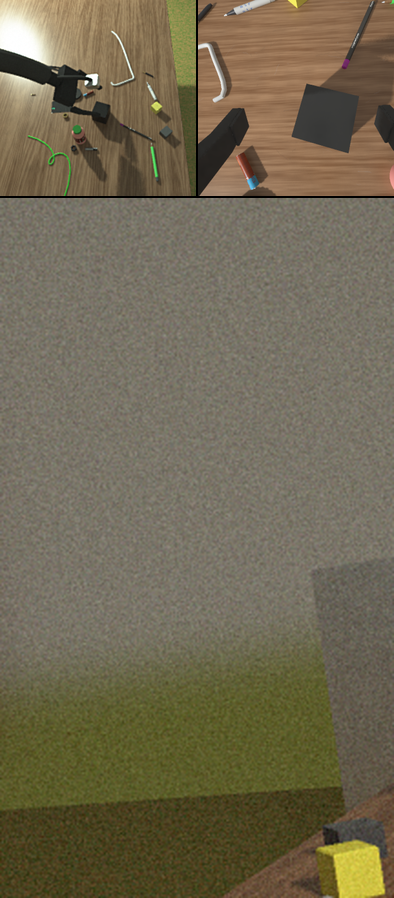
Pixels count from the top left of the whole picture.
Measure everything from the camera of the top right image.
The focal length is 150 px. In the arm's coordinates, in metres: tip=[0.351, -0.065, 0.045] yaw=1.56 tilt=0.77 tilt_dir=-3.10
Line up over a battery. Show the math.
Battery: pixel (247, 170)
Going straight down, the gripper lands at: (312, 118)
Error right in the picture ~ -0.084 m
Error up in the picture ~ -0.058 m
Picture right, in the arm's axes = (cos(yaw), sin(yaw)) = (cos(1.56), sin(1.56)) = (0.011, 1.000)
Picture up, in the arm's axes = (-sin(yaw), cos(yaw)) = (-1.000, 0.011)
Move = error right * picture right + error up * picture up = -0.084 * (0.011, 1.000) + (-0.058) * (-1.000, 0.011) = (0.057, -0.085) m
Target = tip + move = (0.351, -0.065) + (0.057, -0.085) = (0.408, -0.150) m
Length of the move = sqrt(0.057**2 + (-0.085)**2) = 0.102 m
Lined up to begin with (within 0.02 m)? 0.102 >= 0.02, so no
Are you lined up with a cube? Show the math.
Cube: pixel (326, 117)
Going straight down, the gripper lands at: (312, 118)
Error right in the picture ~ 0.014 m
Error up in the picture ~ 0.001 m
Picture right, in the arm's axes = (cos(yaw), sin(yaw)) = (cos(1.56), sin(1.56)) = (0.011, 1.000)
Picture up, in the arm's axes = (-sin(yaw), cos(yaw)) = (-1.000, 0.011)
Move = error right * picture right + error up * picture up = 0.014 * (0.011, 1.000) + 0.001 * (-1.000, 0.011) = (-0.001, 0.014) m
Target = tip + move = (0.351, -0.065) + (-0.001, 0.014) = (0.350, -0.051) m
Length of the move = sqrt((-0.001)**2 + 0.014**2) = 0.014 m
Lined up (within 0.02 m)? 0.014 < 0.02, so yes
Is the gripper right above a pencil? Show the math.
Pencil: pixel (358, 34)
Going straight down, the gripper lands at: (312, 118)
Error right in the picture ~ 0.072 m
Error up in the picture ~ 0.130 m
Picture right, in the arm's axes = (cos(yaw), sin(yaw)) = (cos(1.56), sin(1.56)) = (0.011, 1.000)
Picture up, in the arm's axes = (-sin(yaw), cos(yaw)) = (-1.000, 0.011)
Move = error right * picture right + error up * picture up = 0.072 * (0.011, 1.000) + 0.130 * (-1.000, 0.011) = (-0.129, 0.073) m
Target = tip + move = (0.351, -0.065) + (-0.129, 0.073) = (0.222, 0.008) m
Length of the move = sqrt((-0.129)**2 + 0.073**2) = 0.148 m
Lined up (within 0.02 m)? 0.148 >= 0.02, so no
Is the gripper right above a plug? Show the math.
Plug: pixel (202, 14)
Going straight down, the gripper lands at: (312, 118)
Error right in the picture ~ -0.192 m
Error up in the picture ~ 0.186 m
Picture right, in the arm's axes = (cos(yaw), sin(yaw)) = (cos(1.56), sin(1.56)) = (0.011, 1.000)
Picture up, in the arm's axes = (-sin(yaw), cos(yaw)) = (-1.000, 0.011)
Move = error right * picture right + error up * picture up = -0.192 * (0.011, 1.000) + 0.186 * (-1.000, 0.011) = (-0.188, -0.190) m
Target = tip + move = (0.351, -0.065) + (-0.188, -0.190) = (0.163, -0.255) m
Length of the move = sqrt((-0.188)**2 + (-0.190)**2) = 0.267 m
Lined up (within 0.02 m)? 0.267 >= 0.02, so no
